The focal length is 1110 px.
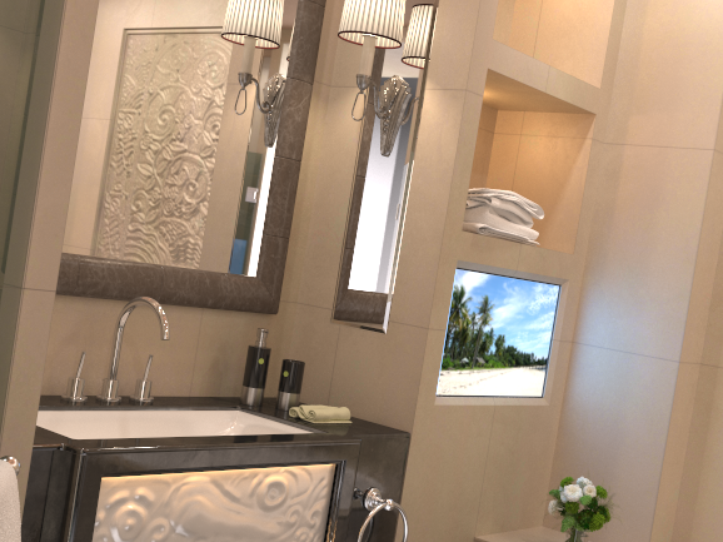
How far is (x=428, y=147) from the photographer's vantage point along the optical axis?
3.01 metres

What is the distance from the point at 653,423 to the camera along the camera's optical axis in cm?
331

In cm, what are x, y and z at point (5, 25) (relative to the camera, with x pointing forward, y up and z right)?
(245, 53, -77)

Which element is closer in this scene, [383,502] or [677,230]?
[383,502]

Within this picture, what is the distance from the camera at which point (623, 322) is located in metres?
3.41

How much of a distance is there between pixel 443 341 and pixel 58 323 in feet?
3.29

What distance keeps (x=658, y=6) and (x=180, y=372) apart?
1.84 m

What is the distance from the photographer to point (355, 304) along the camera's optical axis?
123 inches

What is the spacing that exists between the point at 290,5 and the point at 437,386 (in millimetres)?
1119

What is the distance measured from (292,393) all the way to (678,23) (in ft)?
5.38

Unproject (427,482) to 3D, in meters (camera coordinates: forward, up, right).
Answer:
(3.03, -0.58, 0.18)

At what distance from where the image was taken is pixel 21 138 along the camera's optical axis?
2.34 m

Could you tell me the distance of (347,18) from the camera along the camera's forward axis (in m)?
2.94

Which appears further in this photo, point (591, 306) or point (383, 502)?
point (591, 306)

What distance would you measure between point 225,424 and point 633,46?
1734 mm

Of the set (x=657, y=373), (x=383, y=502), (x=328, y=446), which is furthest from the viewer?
(x=657, y=373)

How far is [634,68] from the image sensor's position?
3468 millimetres

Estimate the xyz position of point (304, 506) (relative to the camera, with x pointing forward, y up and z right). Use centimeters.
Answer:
(263, -56, -14)

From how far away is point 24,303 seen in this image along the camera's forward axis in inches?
67.7

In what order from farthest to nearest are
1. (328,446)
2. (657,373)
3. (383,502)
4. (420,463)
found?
1. (657,373)
2. (420,463)
3. (383,502)
4. (328,446)

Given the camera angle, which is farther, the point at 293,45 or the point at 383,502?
the point at 293,45

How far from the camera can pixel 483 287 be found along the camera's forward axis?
315cm

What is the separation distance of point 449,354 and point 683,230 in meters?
0.84
